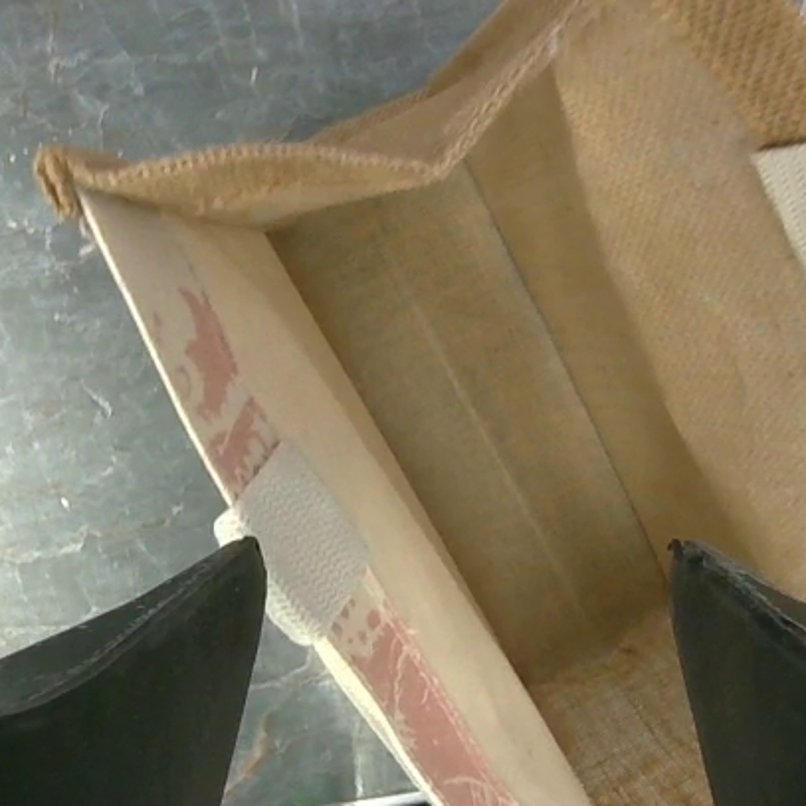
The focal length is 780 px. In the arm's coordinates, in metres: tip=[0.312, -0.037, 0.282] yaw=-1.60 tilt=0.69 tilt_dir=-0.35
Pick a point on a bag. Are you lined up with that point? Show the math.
Bag: at (589, 305)
Going straight down, the gripper lands at: (334, 392)
Gap right in the image ≈ 0.141 m
Gap up in the image ≈ 0.044 m
Image right, in the arm's axes = (cos(yaw), sin(yaw)) = (cos(-1.60), sin(-1.60)) = (-0.029, -1.000)
Image up, in the arm's axes = (-sin(yaw), cos(yaw)) = (1.000, -0.029)
Move = gap right * image right + gap up * image up = 0.141 * (-0.029, -1.000) + 0.044 * (1.000, -0.029) = (0.040, -0.142) m
New position = tip + move = (0.312, -0.037) + (0.040, -0.142) = (0.352, -0.179) m
Length of the move = sqrt(0.040^2 + (-0.142)^2) = 0.148 m
Lined up (within 0.02 m)? 0.148 >= 0.02, so no
